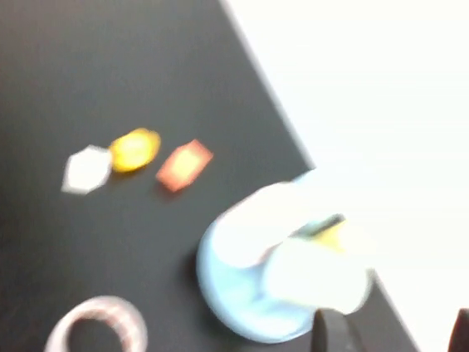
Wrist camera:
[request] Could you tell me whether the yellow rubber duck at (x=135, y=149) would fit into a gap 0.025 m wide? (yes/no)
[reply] No.
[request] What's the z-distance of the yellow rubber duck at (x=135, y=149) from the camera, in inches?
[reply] 25.3 in.
